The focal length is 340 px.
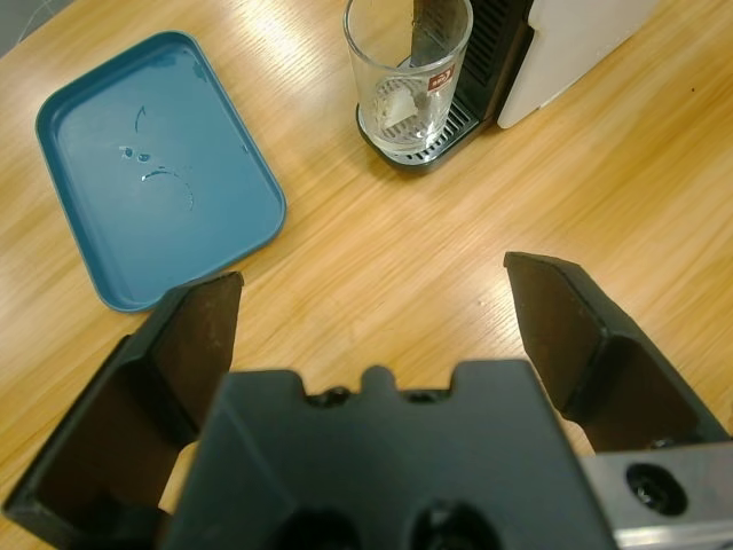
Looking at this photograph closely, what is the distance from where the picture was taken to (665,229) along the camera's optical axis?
0.270m

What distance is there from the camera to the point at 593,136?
0.286 meters

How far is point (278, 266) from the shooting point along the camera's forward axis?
281mm

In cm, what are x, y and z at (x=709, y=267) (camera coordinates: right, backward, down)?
(26.5, -26.3, -2.3)

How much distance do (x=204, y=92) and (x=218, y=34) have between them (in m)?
0.065

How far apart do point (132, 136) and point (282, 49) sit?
0.159 metres

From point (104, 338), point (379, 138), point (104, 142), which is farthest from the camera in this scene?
point (104, 142)

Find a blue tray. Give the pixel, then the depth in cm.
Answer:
(155,166), 30.0 cm

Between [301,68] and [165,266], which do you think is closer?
[165,266]

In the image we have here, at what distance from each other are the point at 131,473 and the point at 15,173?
1.320ft

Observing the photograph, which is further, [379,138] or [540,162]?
[540,162]

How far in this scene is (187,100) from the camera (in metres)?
0.310

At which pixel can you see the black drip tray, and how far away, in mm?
[435,155], 265 mm

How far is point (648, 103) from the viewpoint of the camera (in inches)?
11.39

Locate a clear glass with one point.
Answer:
(407, 80)

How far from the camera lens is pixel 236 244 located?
0.936ft

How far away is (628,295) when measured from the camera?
263 millimetres

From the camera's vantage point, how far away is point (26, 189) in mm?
304

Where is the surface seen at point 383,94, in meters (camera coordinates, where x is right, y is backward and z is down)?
(0.006, -0.208, -0.124)

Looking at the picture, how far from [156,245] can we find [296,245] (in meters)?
0.120
